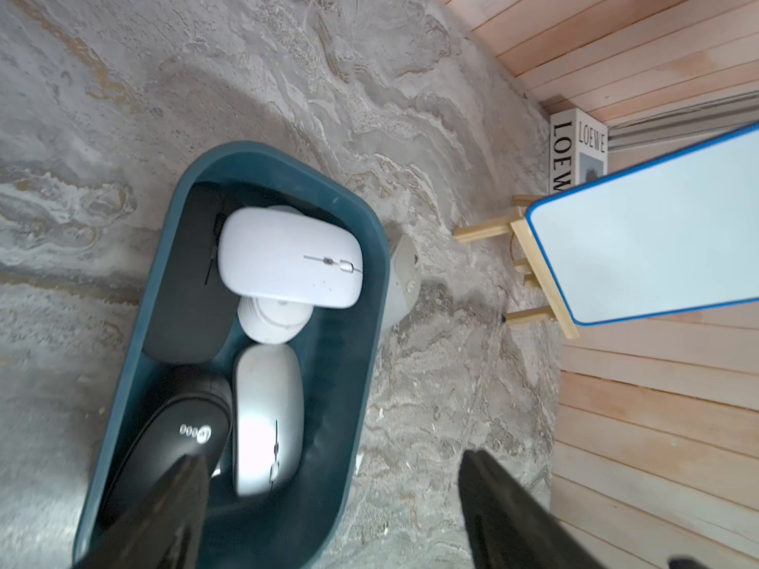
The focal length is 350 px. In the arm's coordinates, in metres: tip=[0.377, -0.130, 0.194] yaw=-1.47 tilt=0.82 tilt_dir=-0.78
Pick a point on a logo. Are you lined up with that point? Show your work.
Logo: at (201, 433)
Spot straight below the gripper: (170, 355)
Error right in the image ≈ 0.015 m
Error up in the image ≈ -0.045 m
Image right, in the arm's axes = (cos(yaw), sin(yaw)) = (cos(-1.47), sin(-1.47)) = (0.101, -0.995)
Image up, in the arm's axes = (-sin(yaw), cos(yaw)) = (0.995, 0.101)
Move = error right * image right + error up * image up = 0.015 * (0.101, -0.995) + (-0.045) * (0.995, 0.101) = (-0.043, -0.019) m
Target = tip + move = (0.377, -0.130) + (-0.043, -0.019) = (0.334, -0.149) m
Length of the move = sqrt((-0.043)^2 + (-0.019)^2) = 0.047 m
Lined up (within 0.02 m)? 0.047 >= 0.02, so no
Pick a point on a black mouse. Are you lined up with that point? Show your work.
Black mouse: at (194, 312)
Spot straight below the gripper: (170, 355)
Error right in the image ≈ 0.013 m
Error up in the image ≈ 0.025 m
Image right, in the arm's axes = (cos(yaw), sin(yaw)) = (cos(-1.47), sin(-1.47)) = (0.101, -0.995)
Image up, in the arm's axes = (-sin(yaw), cos(yaw)) = (0.995, 0.101)
Move = error right * image right + error up * image up = 0.013 * (0.101, -0.995) + 0.025 * (0.995, 0.101) = (0.026, -0.010) m
Target = tip + move = (0.377, -0.130) + (0.026, -0.010) = (0.403, -0.140) m
Length of the move = sqrt(0.026^2 + (-0.010)^2) = 0.028 m
Lined up (within 0.02 m)? 0.028 >= 0.02, so no
